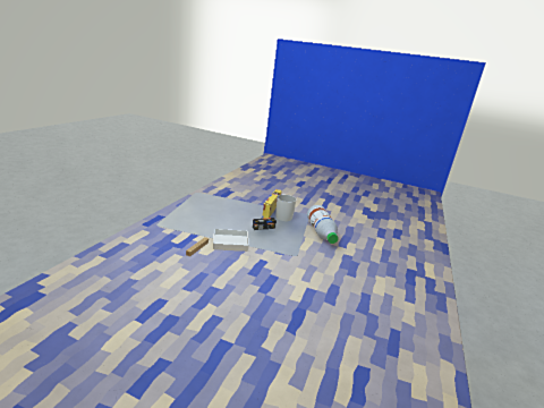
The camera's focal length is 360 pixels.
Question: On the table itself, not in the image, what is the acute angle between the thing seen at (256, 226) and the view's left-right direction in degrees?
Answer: ~23 deg

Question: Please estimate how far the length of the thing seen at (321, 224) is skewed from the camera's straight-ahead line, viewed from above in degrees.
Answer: ~13 deg

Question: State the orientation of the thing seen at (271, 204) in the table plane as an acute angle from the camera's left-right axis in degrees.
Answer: ~74 deg

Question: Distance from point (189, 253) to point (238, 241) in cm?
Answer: ~15.2 centimetres

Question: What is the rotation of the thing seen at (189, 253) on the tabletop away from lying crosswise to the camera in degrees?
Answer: ~67 deg

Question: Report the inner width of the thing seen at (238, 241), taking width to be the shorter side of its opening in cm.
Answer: ~8.0 centimetres

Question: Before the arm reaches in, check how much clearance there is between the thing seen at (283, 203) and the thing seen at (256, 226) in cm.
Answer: ~4.8 centimetres

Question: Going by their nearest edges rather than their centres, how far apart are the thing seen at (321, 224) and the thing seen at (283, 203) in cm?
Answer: ~4.2 centimetres

